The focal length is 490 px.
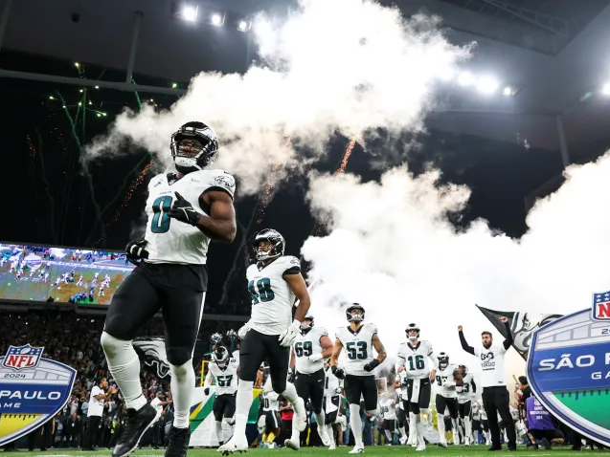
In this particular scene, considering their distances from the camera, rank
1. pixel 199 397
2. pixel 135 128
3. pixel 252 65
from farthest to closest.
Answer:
pixel 135 128 > pixel 252 65 > pixel 199 397

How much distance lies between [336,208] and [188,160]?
68.8ft

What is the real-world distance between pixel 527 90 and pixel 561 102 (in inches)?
69.5

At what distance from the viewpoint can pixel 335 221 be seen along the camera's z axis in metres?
24.6

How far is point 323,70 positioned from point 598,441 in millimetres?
14865

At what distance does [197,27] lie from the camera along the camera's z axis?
56.1ft

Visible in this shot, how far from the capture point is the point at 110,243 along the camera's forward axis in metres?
24.7

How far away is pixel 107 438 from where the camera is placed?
14.4m

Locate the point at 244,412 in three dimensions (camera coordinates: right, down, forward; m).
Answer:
(-0.69, 2.14, 5.78)

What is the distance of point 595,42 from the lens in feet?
54.1

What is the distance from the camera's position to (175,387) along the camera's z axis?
3403 mm

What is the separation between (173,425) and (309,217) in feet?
72.0

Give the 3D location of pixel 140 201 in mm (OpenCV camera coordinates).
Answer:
(-7850, -1309, 24286)

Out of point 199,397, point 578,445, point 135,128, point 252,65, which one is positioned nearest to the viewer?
point 578,445

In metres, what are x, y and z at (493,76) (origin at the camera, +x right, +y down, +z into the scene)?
(7.30, -5.91, 18.48)

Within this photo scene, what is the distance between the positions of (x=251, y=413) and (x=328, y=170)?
14.0m

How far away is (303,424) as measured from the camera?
668cm

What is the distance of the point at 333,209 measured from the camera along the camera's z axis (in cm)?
2446

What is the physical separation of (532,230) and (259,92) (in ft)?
45.4

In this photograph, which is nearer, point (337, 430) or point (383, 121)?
point (337, 430)

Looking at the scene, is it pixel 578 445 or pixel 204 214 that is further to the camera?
pixel 578 445

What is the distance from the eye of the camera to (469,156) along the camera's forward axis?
2312 cm
